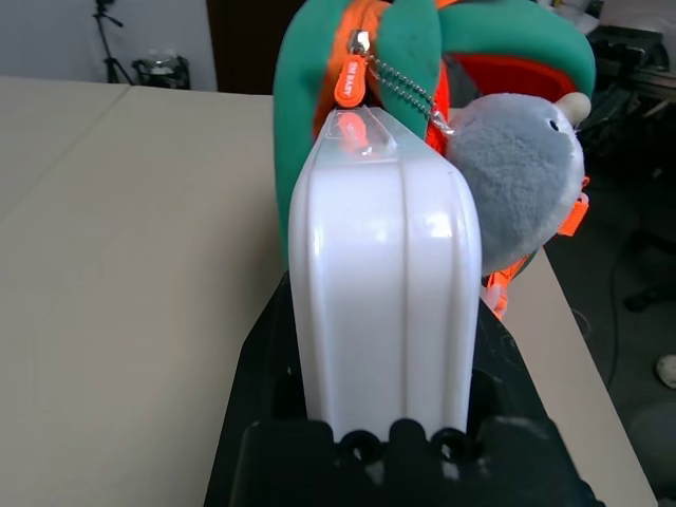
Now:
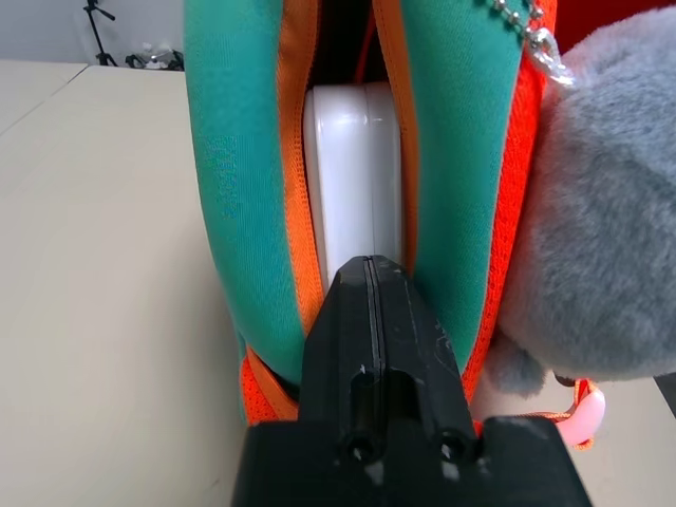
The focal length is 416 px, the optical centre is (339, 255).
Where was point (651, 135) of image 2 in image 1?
[480, 156]
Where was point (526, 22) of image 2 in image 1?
[429, 109]
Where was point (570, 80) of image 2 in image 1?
[452, 132]
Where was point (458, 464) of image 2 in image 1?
on the gripper
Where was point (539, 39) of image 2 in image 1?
[435, 115]
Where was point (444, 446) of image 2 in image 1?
on the gripper
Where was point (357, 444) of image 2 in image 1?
on the gripper
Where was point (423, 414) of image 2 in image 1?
on the gripper
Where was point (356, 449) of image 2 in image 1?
on the gripper
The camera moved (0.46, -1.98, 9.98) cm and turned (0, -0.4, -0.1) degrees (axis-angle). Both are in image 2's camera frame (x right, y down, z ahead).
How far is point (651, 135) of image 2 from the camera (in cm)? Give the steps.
Same point in image 1: (480, 156)
Lens distortion: small
With the camera's turn undone = (480, 156) rotated by (0, 0.4, 0.1) degrees = (483, 156)
Disparity in x = 483 - 651 = -168 px
Pixels from centre = 483 - 339 = 144 px
Depth = (focal length * move right - pixels from centre * move ahead) / disparity = (416 * 0.46 - 144 * 9.98) / (-168) = (191.36 - 1437.12) / (-168) = -1245.76 / (-168) = 7.4 cm
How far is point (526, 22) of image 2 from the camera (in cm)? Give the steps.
Same point in image 1: (429, 109)
Lens distortion: small
With the camera's turn undone = (429, 109) rotated by (0, 0.4, 0.1) degrees = (432, 109)
Disparity in x = 432 - 526 = -94 px
Pixels from centre = 432 - 339 = 93 px
Depth = (focal length * move right - pixels from centre * move ahead) / disparity = (416 * 0.46 - 93 * 9.98) / (-94) = (191.36 - 928.14) / (-94) = -736.78 / (-94) = 7.8 cm
